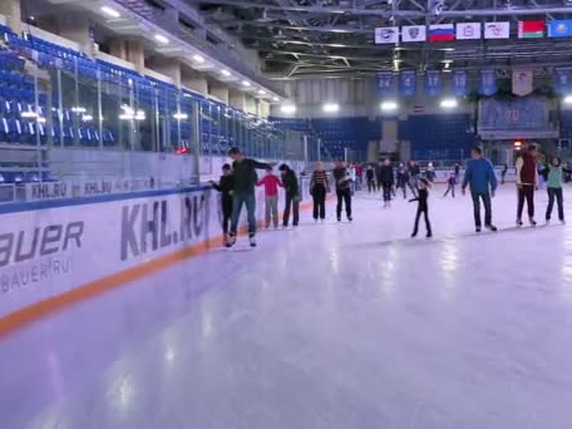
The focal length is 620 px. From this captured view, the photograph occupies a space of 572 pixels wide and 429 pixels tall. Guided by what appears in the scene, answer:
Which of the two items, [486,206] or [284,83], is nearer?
[486,206]

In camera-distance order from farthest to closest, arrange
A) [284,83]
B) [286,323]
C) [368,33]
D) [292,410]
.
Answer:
1. [284,83]
2. [368,33]
3. [286,323]
4. [292,410]

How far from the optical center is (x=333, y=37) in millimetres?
33155

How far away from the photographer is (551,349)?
3.94 m

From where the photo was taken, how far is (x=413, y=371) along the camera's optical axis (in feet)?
11.7

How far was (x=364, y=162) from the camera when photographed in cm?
4205

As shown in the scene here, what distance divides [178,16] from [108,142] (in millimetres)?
19423

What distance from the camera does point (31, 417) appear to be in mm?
3040

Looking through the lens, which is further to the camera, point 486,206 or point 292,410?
point 486,206

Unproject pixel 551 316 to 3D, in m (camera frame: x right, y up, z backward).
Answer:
(2.07, -0.80, -4.78)

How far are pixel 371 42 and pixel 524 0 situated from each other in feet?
26.7

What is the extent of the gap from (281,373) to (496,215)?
39.8 ft

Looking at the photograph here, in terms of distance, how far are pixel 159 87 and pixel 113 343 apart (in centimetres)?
563

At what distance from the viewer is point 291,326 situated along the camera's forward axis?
15.3ft

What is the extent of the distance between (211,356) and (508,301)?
2.81 metres

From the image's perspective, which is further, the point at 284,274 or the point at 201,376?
the point at 284,274

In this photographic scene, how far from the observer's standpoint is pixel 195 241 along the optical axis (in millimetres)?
9278

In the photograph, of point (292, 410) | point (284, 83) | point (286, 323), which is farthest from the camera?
point (284, 83)

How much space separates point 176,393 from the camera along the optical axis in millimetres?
3319

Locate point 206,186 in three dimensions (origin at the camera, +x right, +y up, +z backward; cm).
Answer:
(-129, 46, -1003)

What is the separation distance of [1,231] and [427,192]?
289 inches

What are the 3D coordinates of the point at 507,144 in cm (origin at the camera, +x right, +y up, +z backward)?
(1494, 470, -4135)

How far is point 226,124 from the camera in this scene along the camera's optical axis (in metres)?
12.7
